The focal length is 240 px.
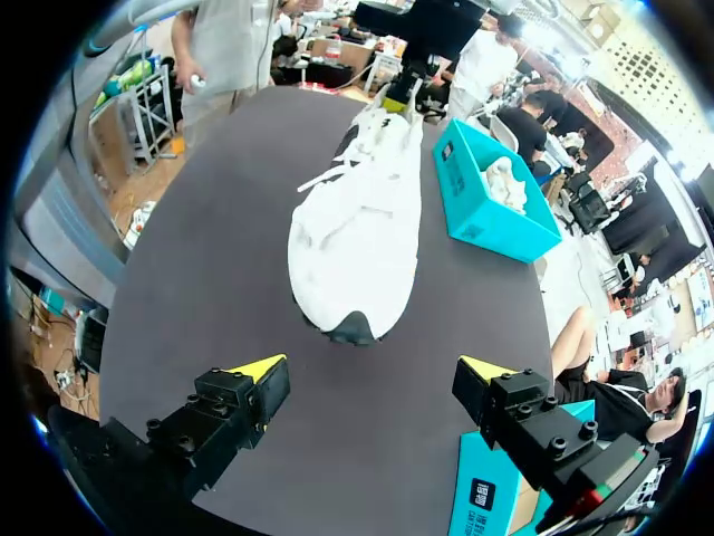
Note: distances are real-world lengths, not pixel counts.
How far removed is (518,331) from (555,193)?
3.104 metres

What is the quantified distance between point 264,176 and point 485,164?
0.700 meters

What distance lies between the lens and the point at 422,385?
0.342 meters

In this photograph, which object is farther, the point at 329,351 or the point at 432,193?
the point at 432,193

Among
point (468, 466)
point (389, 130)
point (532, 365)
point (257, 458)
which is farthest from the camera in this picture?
point (532, 365)

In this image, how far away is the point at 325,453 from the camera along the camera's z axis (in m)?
0.254

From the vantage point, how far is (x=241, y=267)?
1.091 ft

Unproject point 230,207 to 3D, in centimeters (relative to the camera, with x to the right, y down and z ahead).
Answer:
(-26.7, -12.6, 36.8)

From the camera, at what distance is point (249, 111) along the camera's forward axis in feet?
1.690

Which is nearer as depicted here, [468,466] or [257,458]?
[257,458]

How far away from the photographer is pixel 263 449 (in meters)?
0.229

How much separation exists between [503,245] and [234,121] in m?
0.804

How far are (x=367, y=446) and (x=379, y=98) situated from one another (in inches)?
17.92

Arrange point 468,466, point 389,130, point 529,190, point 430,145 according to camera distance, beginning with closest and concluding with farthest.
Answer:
point 389,130 → point 468,466 → point 529,190 → point 430,145

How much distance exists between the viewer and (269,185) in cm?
41.6

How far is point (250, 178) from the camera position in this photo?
410mm

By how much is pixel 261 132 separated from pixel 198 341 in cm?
51.9

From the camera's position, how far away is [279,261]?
35.7cm

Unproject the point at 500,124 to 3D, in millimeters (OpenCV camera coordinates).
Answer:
(1016, -1199, 1391)

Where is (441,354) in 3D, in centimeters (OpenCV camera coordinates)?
(11.7, 13.7, 37.7)

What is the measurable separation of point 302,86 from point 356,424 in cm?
225.4

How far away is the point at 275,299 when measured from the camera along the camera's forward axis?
1.084ft

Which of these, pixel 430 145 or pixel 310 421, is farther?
pixel 430 145
